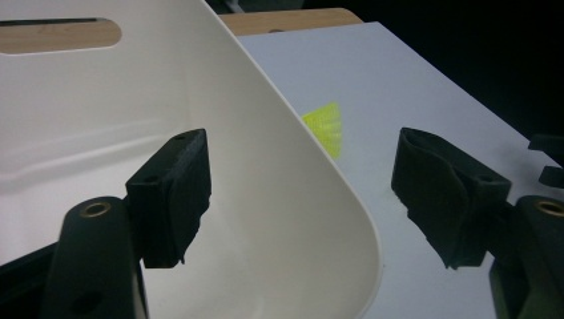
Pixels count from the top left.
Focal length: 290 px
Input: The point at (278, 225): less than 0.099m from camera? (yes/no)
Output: No
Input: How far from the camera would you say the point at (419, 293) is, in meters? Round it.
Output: 0.27m
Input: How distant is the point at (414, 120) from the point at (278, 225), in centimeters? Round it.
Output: 34cm
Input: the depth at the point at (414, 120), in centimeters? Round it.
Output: 44cm
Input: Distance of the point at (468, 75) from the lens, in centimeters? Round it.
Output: 83cm
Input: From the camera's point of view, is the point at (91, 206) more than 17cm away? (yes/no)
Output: No
